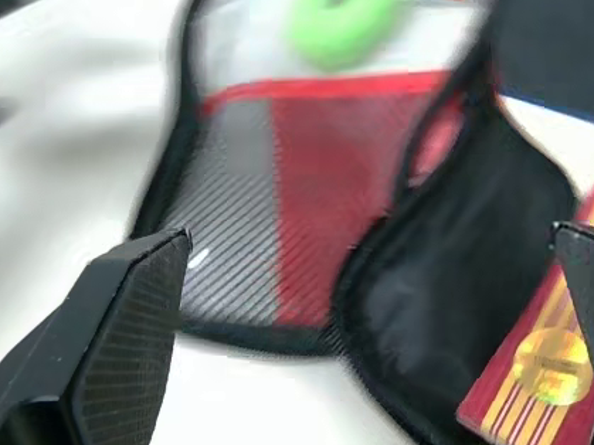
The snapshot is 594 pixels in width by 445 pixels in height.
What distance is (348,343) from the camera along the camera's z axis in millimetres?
185

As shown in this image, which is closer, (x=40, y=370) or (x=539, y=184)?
(x=40, y=370)

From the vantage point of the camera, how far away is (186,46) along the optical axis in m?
0.314

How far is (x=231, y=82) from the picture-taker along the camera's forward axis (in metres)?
0.291

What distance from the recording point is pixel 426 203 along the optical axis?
204 millimetres

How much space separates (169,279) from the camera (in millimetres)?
95

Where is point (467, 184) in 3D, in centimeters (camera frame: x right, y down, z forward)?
(6.4, -1.4, 20.5)

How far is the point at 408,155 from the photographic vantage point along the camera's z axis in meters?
0.219

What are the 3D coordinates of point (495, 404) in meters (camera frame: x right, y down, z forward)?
(0.052, 0.047, 0.144)

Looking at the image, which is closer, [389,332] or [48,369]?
[48,369]

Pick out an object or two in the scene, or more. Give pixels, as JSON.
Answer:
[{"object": "rigid paddle", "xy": [569, 386]}]

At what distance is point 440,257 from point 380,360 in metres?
0.043

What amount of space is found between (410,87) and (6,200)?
9.47 inches

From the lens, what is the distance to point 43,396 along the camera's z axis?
60mm

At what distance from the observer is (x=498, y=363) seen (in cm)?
15.2

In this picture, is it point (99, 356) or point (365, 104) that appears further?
point (365, 104)

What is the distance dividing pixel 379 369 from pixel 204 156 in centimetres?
14.5

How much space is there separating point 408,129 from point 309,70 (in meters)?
0.070
